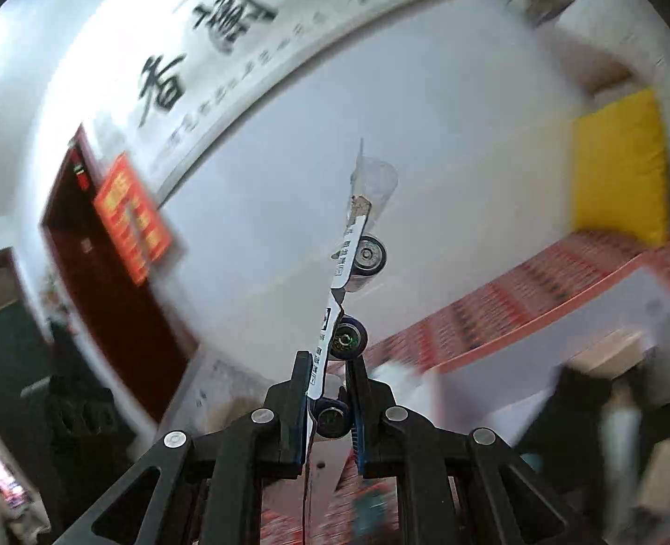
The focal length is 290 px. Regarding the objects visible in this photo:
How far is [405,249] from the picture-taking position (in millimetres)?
800

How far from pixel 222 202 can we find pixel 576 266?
1.036m

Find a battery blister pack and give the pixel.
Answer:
[349,268]

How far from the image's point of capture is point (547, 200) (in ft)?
2.164

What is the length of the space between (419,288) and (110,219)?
1301 millimetres

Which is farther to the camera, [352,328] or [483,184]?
[483,184]

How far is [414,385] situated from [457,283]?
0.460 meters

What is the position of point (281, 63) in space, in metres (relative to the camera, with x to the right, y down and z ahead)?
(-0.165, -0.670, 0.733)

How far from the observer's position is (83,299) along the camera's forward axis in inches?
54.52

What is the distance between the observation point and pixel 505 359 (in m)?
0.312

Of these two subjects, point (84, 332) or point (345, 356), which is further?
point (84, 332)

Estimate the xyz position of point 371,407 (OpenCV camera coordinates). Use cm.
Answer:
(1.2, 4.3, 8.4)

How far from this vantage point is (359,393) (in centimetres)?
9.0

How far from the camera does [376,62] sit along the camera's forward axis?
0.676 meters

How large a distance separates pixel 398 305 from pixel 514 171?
1.757 feet

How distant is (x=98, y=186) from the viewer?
973 mm

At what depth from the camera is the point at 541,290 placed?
52.5 centimetres

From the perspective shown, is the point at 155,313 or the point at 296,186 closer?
the point at 296,186
